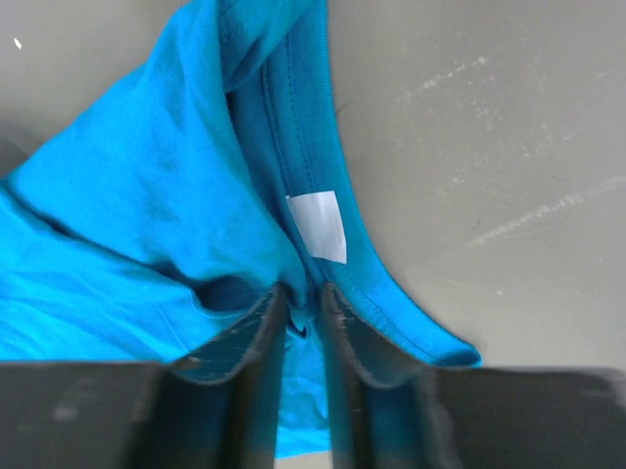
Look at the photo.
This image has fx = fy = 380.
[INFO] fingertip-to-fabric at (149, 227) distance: 2.4 inches
